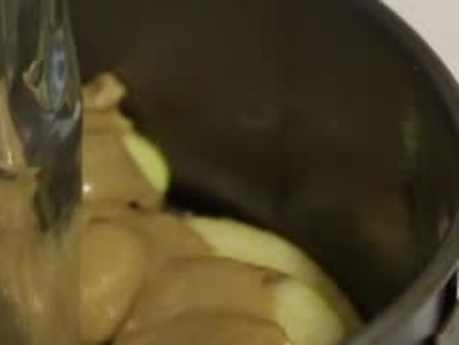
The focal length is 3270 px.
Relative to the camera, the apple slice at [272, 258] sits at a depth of 787 millimeters.
